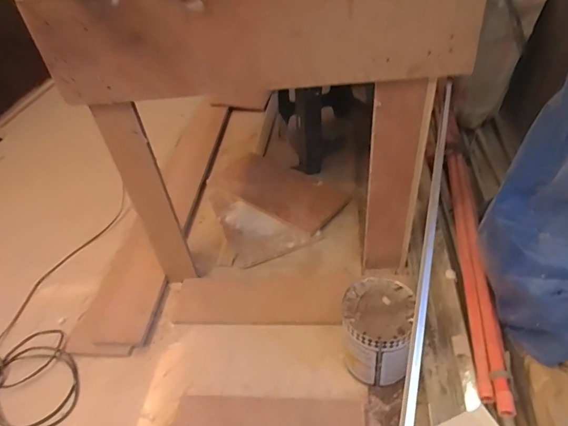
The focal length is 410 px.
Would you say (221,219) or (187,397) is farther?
(221,219)

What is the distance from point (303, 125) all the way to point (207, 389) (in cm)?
102.2

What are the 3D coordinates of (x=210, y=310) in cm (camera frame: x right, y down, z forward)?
(-20.9, 27.5, 115.8)

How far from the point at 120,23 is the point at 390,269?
3.002 ft

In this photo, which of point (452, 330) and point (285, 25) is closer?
point (285, 25)

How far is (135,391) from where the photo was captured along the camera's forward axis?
1061 mm

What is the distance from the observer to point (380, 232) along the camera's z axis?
1.128 metres

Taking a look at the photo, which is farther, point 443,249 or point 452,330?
point 443,249

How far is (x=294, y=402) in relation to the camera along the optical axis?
0.961 m

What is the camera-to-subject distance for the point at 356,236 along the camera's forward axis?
1345mm

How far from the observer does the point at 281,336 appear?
104.5cm

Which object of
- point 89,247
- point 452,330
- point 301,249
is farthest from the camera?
point 89,247

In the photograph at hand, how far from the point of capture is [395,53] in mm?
766

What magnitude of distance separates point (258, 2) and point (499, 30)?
1.083 m

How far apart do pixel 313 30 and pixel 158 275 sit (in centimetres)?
79.1

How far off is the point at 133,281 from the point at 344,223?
0.687 metres

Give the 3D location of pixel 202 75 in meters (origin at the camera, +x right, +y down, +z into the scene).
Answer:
(-0.173, -0.290, 0.865)

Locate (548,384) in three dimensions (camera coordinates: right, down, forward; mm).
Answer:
(502, 325, 777)

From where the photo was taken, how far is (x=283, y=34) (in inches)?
29.71

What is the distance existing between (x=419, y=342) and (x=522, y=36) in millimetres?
1360

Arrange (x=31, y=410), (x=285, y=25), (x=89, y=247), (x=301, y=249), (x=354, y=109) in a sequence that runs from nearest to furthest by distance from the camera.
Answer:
(x=285, y=25) < (x=31, y=410) < (x=301, y=249) < (x=89, y=247) < (x=354, y=109)

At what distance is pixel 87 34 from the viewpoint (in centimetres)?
76.8

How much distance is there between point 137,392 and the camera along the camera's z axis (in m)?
1.062
